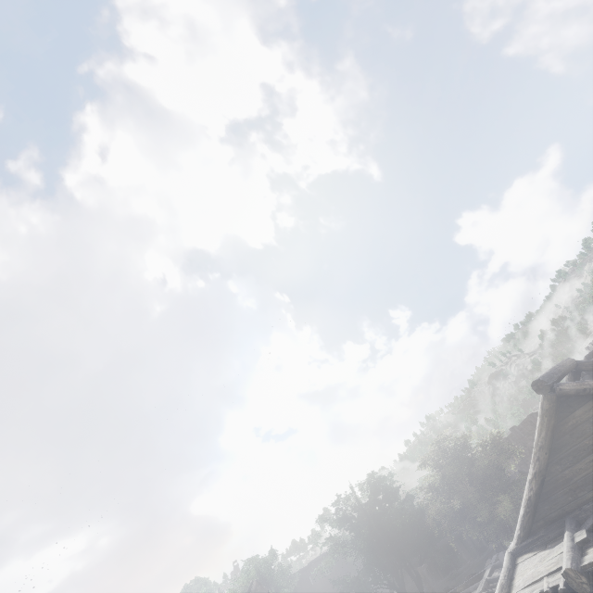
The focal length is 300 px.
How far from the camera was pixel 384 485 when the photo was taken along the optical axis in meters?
30.7

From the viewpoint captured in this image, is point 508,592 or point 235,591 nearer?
point 508,592

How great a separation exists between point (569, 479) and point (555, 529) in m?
1.46

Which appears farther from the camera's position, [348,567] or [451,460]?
[348,567]

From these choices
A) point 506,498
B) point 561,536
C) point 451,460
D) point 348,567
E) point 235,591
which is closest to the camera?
point 561,536

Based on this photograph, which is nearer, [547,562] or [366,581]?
[547,562]

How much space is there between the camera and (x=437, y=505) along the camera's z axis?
78.6 feet

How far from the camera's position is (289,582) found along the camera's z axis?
97.5 feet

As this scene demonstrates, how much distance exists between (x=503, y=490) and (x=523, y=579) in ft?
69.4

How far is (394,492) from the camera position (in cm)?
3012

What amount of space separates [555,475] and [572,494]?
0.49 m

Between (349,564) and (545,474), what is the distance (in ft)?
274

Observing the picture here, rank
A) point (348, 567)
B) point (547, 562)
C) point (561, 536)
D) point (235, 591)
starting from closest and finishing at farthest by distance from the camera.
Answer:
point (547, 562) < point (561, 536) < point (235, 591) < point (348, 567)

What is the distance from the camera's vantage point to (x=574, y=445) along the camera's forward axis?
8.23 metres

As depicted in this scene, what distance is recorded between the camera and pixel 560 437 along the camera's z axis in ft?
27.7

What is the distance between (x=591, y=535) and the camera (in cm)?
724

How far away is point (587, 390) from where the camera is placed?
8.00m

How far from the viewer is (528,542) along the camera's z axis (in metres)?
8.68

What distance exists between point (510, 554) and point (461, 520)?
1776 cm

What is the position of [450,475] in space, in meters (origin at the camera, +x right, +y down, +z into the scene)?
(12.98, 15.08, 24.94)

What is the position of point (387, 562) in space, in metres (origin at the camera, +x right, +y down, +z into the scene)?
(8.22, 24.01, 26.72)

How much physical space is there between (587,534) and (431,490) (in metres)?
23.8

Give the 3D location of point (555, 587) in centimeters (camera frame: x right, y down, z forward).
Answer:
(599, 674, 686)
